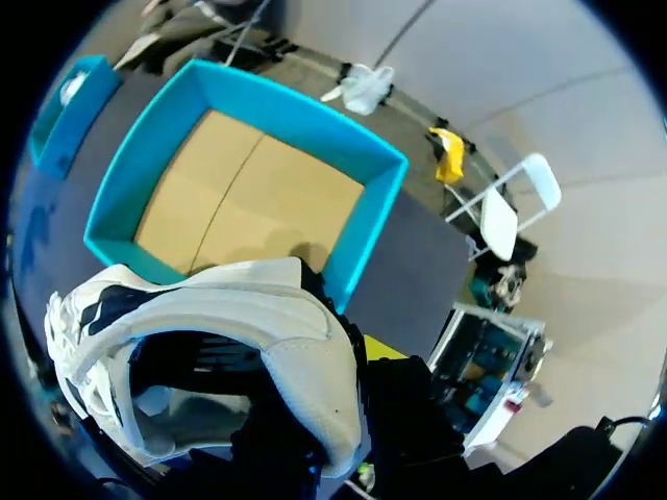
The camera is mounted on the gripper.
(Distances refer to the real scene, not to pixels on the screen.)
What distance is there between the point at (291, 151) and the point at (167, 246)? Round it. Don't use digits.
twenty-eight centimetres
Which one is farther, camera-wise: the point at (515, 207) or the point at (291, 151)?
the point at (515, 207)
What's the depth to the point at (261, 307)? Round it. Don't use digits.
eight centimetres
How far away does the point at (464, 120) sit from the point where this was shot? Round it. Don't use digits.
one hundred twenty-two centimetres
